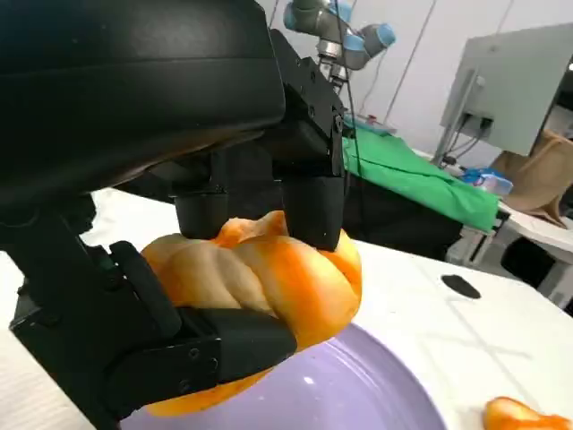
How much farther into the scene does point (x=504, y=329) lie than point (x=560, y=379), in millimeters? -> 69 mm.
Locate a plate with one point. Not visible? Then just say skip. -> (x=350, y=395)
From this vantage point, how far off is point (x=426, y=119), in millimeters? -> 1919 mm.
